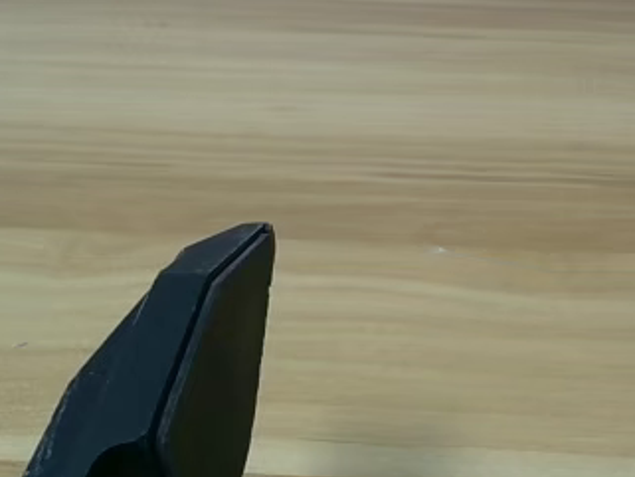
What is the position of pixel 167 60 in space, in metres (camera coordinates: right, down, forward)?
(-0.059, -0.071, 0.320)

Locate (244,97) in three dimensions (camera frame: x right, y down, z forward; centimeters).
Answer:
(-2.6, -5.1, 29.1)

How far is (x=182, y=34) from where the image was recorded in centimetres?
34.3

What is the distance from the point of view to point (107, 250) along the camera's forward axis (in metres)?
0.217

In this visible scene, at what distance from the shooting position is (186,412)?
8.8cm

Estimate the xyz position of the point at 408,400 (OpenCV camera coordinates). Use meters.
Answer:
(0.020, 0.035, 0.168)

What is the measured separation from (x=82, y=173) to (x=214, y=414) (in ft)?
0.555

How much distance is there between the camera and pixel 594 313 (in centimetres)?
18.5

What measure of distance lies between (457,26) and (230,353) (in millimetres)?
276

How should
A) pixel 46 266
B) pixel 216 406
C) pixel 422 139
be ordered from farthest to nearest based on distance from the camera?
1. pixel 422 139
2. pixel 46 266
3. pixel 216 406

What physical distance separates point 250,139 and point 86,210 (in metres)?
0.060

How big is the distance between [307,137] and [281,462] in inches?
5.23

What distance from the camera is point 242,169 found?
249 mm

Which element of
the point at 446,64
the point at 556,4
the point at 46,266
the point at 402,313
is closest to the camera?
the point at 402,313

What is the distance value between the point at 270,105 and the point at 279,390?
5.43 inches

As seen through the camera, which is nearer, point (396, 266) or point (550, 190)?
point (396, 266)

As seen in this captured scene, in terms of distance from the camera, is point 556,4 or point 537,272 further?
point 556,4

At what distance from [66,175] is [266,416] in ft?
0.394

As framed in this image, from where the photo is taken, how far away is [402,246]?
212 millimetres

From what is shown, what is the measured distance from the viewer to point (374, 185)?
9.37 inches

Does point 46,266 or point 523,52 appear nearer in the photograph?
point 46,266

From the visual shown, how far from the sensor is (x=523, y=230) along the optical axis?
215 millimetres

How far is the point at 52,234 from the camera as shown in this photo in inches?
8.83
